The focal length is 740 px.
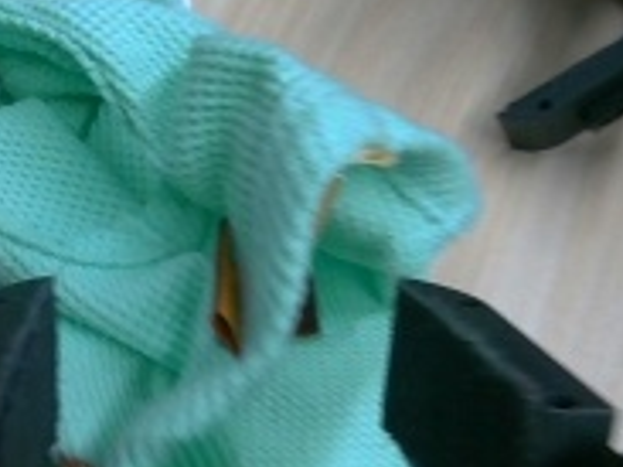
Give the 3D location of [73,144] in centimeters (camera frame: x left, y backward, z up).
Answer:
(5.2, -15.6, 1.9)

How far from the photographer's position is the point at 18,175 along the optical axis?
151mm

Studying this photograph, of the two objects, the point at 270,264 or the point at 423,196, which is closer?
the point at 270,264

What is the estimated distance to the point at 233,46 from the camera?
0.120m

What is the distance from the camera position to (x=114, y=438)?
131mm

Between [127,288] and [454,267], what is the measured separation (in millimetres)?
94

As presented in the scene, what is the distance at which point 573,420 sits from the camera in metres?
0.074

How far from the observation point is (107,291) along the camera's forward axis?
0.468 feet

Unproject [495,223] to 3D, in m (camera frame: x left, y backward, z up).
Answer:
(-0.049, -0.217, 0.002)

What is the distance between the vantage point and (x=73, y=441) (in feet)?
0.426

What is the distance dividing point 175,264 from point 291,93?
0.054m

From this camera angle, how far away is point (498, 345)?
3.38 inches

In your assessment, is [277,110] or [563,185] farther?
[563,185]

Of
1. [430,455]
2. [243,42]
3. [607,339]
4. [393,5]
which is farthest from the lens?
[393,5]

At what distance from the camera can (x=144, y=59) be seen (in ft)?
0.460

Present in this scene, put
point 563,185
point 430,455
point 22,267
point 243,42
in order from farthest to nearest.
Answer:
1. point 563,185
2. point 22,267
3. point 243,42
4. point 430,455

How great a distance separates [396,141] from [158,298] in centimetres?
5.6

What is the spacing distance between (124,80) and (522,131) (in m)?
0.121

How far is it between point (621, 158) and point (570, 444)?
0.190m

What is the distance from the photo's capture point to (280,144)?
106 mm

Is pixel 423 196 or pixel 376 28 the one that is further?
pixel 376 28

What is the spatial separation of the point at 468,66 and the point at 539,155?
37mm

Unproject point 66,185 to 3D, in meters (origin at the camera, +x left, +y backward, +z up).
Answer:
(0.052, -0.153, 0.010)
